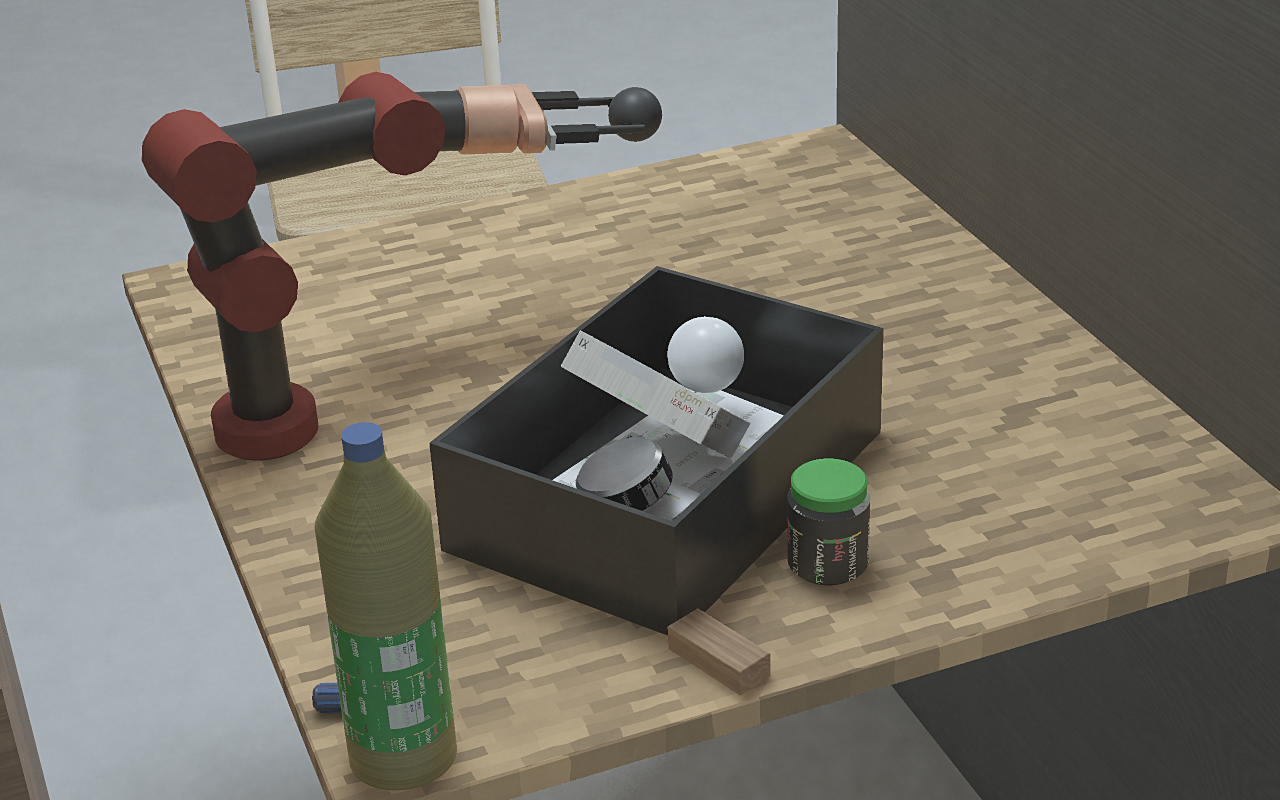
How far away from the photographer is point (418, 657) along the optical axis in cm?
159.5

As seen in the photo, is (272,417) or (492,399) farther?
(272,417)

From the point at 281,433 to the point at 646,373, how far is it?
1.288ft

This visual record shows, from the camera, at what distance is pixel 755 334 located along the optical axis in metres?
2.09

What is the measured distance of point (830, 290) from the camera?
2.32 m

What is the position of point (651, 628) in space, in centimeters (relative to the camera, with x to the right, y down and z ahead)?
(1.0, 20.0, 181.6)

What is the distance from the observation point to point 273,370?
2.04 m

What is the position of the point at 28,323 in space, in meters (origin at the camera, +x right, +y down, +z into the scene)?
(-1.165, -0.146, 3.958)

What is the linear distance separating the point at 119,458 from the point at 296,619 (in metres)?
1.80

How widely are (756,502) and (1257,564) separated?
0.46m

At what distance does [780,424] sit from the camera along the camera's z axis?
6.128 ft

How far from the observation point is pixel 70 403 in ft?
12.15

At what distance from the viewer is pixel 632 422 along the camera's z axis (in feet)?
6.88

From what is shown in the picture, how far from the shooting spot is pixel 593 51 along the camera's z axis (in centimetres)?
498.6

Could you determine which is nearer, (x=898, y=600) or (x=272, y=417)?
(x=898, y=600)

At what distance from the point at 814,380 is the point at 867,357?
0.10m

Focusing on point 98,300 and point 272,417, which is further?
point 98,300
